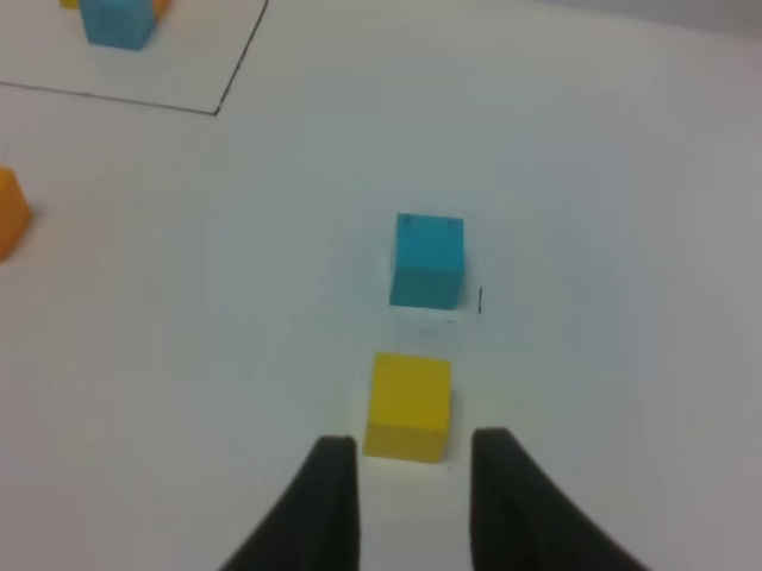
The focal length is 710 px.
gripper nearer the yellow cube at (x=408, y=403) vs the blue cube at (x=428, y=258): the yellow cube
